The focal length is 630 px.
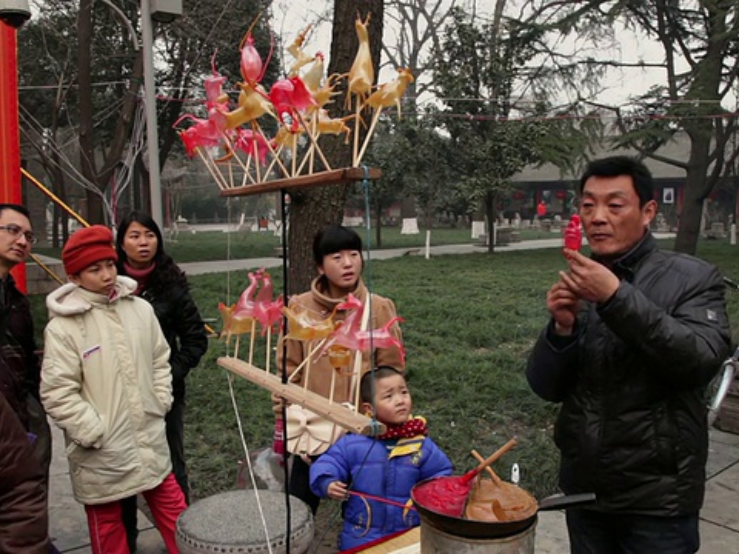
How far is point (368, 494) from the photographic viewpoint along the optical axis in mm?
2328

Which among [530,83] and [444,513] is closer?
[444,513]

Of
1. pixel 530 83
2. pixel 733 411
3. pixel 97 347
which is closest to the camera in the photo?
pixel 97 347

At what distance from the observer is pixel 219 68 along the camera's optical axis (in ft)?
43.1

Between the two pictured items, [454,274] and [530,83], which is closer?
[454,274]

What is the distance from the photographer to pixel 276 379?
2109mm

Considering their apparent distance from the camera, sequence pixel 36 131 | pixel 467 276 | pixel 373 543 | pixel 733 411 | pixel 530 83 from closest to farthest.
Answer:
pixel 373 543
pixel 733 411
pixel 36 131
pixel 467 276
pixel 530 83

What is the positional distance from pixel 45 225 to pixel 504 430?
2775cm

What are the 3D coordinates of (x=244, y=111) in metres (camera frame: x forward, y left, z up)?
(1.86, 0.37, 0.49)

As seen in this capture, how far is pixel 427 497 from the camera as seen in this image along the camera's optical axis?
1.66 meters

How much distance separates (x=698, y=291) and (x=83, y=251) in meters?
2.30

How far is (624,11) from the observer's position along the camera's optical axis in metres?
16.2

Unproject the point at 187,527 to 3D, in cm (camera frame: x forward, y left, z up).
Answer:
(215, 62, -86)

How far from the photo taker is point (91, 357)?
2.61 m

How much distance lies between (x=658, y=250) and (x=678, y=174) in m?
32.2

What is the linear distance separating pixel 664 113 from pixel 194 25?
10.3 meters

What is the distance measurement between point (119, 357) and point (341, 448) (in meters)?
1.05

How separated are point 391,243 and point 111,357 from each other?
21038mm

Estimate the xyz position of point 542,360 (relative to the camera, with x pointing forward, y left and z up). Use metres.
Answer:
(1.95, -0.54, -0.26)

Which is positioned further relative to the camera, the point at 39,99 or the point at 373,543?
the point at 39,99

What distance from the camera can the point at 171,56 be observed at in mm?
12677

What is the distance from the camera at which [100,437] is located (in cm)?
255

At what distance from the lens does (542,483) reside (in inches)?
156
